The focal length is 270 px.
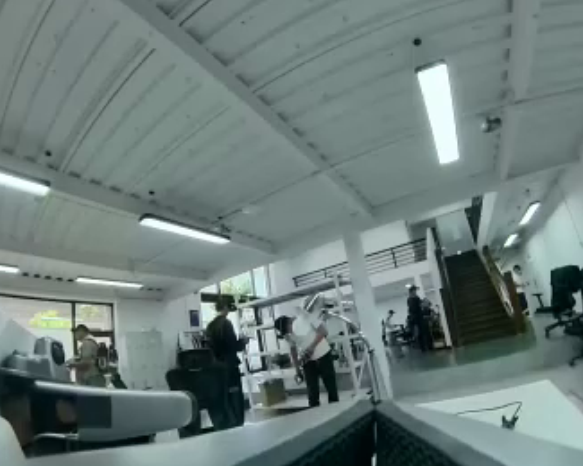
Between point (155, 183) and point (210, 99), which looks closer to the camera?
point (210, 99)

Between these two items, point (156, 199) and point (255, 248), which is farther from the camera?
point (255, 248)

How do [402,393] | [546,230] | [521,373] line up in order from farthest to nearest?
[546,230] > [402,393] > [521,373]

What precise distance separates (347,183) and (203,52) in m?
2.144

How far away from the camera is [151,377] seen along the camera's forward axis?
514.1cm

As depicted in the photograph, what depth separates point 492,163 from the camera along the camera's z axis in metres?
2.946

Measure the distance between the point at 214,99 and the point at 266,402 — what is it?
4105 mm

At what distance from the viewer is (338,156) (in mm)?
2865

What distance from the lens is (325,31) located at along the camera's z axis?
5.301 feet

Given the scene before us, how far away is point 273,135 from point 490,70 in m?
1.901

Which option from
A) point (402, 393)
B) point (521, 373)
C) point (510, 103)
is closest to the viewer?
point (510, 103)

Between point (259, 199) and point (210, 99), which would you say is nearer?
point (210, 99)

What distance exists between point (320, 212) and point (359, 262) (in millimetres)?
948

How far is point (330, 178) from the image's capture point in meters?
2.959

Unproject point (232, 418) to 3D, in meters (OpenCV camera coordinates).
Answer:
(-0.604, 1.577, 2.110)

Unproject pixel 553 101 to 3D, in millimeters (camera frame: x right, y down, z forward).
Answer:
(2430, -1458, 1777)

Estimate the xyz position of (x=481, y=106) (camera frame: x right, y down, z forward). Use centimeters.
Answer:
(172.1, -130.3, 209.8)

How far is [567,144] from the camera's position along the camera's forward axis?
231.1 cm

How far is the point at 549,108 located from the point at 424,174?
1.695m

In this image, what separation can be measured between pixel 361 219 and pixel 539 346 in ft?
10.509

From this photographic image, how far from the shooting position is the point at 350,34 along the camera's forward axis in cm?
162.9

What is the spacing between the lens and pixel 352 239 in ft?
13.440

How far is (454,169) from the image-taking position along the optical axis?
10.158 ft
